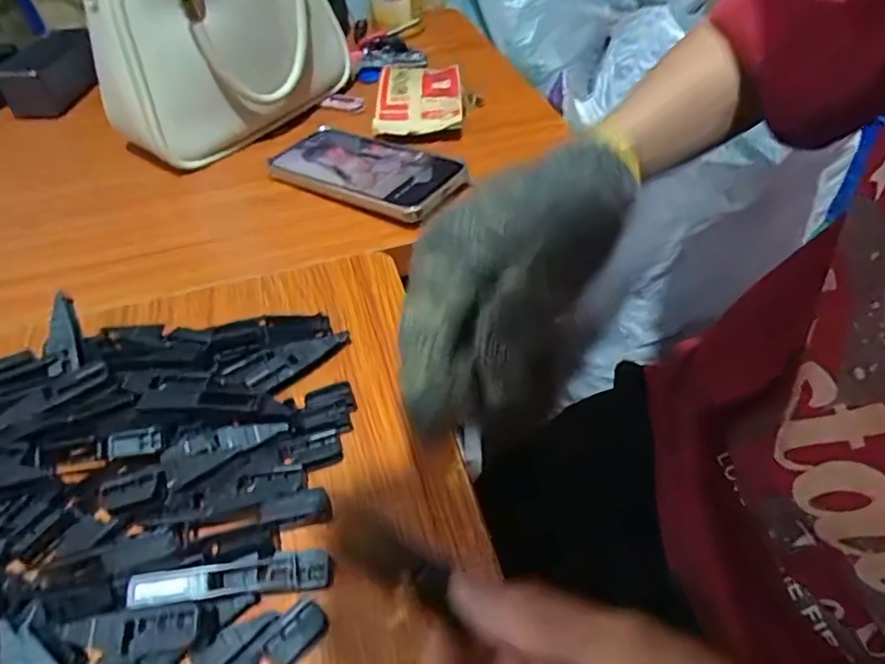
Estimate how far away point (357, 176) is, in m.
0.482
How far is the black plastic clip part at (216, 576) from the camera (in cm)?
24.6
